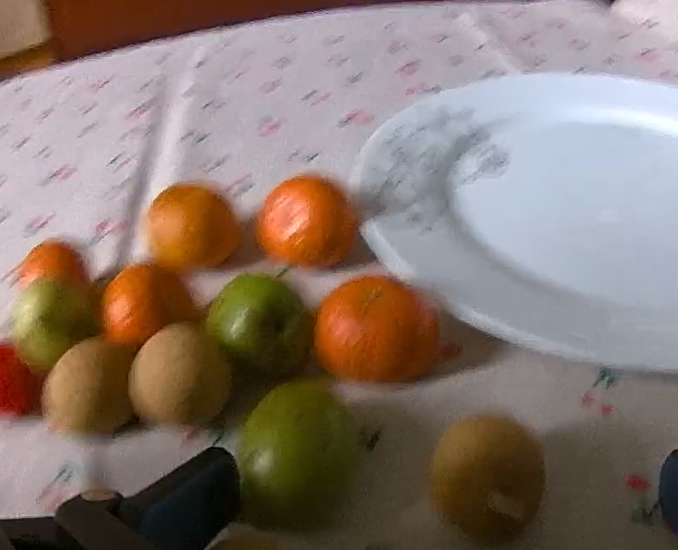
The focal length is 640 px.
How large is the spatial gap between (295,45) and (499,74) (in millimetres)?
133

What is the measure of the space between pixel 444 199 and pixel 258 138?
0.111 meters

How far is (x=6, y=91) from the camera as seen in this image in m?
0.409

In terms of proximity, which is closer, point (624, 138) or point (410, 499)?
point (410, 499)

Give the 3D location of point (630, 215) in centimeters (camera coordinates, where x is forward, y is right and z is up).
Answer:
(22.5, 10.9, 2.4)

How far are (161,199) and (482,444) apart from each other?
149 millimetres

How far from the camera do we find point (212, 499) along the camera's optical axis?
0.399 feet

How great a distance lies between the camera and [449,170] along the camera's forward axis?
0.256m

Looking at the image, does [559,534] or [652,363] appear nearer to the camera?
[559,534]

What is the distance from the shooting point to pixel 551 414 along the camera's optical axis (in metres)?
0.162

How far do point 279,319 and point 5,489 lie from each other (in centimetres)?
9.8

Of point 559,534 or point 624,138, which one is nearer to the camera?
point 559,534

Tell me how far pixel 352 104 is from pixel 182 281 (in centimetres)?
16.8

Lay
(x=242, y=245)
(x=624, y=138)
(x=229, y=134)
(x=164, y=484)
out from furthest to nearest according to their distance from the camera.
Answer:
(x=229, y=134), (x=624, y=138), (x=242, y=245), (x=164, y=484)

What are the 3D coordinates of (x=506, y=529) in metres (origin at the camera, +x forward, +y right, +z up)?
(0.128, 0.035, -0.055)

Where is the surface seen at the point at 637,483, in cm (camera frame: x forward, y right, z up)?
(14.2, 7.3, -5.2)

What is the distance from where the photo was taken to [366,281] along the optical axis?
0.179 metres

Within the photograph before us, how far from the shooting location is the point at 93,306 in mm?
189

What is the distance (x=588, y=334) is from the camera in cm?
17.1

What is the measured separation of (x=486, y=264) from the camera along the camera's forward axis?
8.05 inches

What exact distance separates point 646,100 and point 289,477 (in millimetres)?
256

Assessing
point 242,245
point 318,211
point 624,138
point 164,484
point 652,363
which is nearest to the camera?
point 164,484

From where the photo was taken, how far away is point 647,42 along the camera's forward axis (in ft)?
1.237
